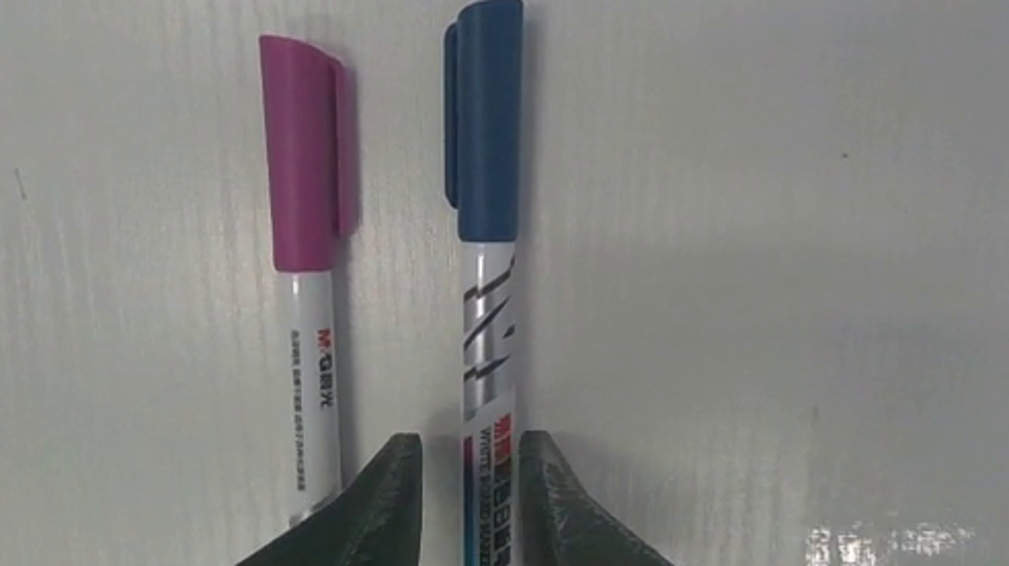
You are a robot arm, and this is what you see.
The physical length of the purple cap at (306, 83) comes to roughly 4.0 cm.
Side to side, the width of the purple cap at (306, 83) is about 1.6 cm.
